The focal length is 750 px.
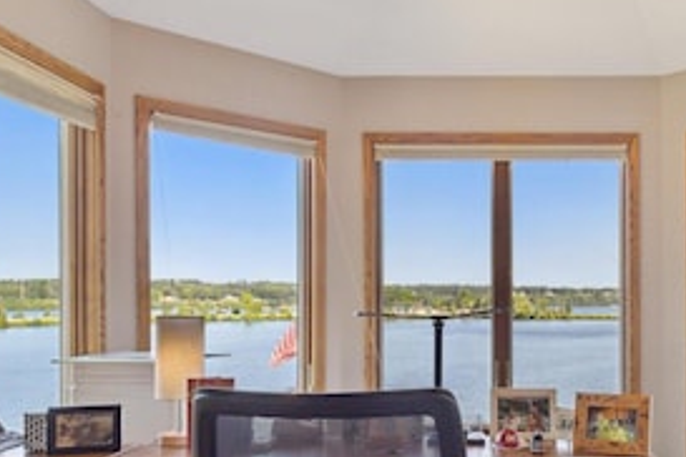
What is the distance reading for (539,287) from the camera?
400 centimetres

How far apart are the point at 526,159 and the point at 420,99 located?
645 millimetres

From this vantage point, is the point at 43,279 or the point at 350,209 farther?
the point at 350,209

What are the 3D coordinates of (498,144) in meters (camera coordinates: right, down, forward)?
(0.85, -0.45, 4.00)

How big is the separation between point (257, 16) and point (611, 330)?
7.75 ft

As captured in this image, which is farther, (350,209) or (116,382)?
(350,209)

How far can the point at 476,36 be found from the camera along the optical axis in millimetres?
3723

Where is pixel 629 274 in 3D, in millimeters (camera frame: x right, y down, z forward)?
(1543, 243, 3824)

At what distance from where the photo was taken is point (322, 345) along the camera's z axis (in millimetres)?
4000

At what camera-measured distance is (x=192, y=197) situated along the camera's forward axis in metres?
3.82

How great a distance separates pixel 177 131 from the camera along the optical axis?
374 centimetres

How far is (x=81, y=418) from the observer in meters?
2.44

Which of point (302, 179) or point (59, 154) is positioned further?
point (302, 179)

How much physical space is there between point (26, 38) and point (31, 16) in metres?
0.10

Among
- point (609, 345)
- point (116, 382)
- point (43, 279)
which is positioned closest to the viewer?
point (116, 382)

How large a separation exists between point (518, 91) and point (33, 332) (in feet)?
8.32

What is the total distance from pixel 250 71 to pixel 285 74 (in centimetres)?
19

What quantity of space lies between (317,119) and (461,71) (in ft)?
2.59

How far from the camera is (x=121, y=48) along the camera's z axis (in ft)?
11.7

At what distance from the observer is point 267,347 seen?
3964 millimetres

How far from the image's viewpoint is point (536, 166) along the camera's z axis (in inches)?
158

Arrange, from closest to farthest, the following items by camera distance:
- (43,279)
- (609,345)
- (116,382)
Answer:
(116,382) → (43,279) → (609,345)

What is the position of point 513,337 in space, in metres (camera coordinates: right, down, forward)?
(0.95, 0.60, 4.01)
